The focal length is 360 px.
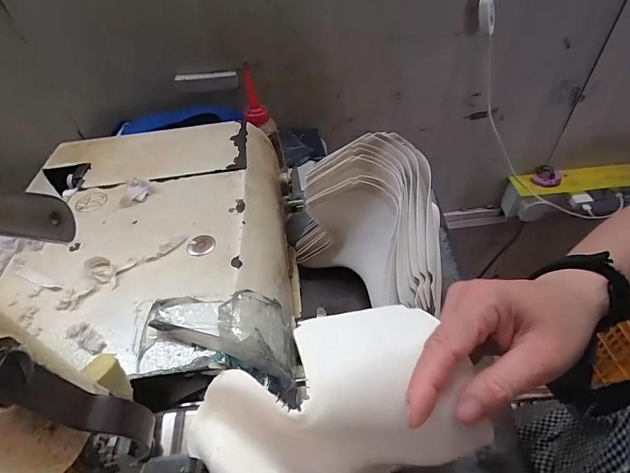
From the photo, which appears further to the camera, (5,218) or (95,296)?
(95,296)

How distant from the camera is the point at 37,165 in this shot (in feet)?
2.22

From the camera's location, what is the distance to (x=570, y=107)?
28.00 inches

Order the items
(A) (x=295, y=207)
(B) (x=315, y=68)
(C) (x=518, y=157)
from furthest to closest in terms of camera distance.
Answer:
(C) (x=518, y=157) > (B) (x=315, y=68) > (A) (x=295, y=207)

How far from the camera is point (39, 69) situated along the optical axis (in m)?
0.57

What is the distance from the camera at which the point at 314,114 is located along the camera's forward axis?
67.7 cm

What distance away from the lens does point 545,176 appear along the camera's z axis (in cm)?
79.8

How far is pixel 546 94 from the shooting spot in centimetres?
68.3

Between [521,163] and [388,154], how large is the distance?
0.56 metres

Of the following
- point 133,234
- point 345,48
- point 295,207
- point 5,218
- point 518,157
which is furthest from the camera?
point 518,157

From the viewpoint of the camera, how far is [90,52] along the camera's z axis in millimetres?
563

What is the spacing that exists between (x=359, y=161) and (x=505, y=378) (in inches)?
9.86

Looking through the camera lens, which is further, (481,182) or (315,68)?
(481,182)

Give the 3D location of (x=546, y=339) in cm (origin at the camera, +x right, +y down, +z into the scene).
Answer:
(12.6, 5.6, 19.7)

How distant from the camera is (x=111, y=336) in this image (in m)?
0.26

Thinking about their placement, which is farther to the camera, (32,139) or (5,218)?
(32,139)

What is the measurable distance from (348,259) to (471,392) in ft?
0.81

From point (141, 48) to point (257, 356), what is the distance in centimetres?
55.8

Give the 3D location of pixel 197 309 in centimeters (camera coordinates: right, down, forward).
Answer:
(-8.8, 5.5, 27.2)

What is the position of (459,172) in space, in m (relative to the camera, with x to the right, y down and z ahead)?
(0.329, -0.145, 0.830)

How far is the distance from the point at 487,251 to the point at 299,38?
2.433 ft

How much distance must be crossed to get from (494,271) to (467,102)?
511mm

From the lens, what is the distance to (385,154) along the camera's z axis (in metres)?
0.39
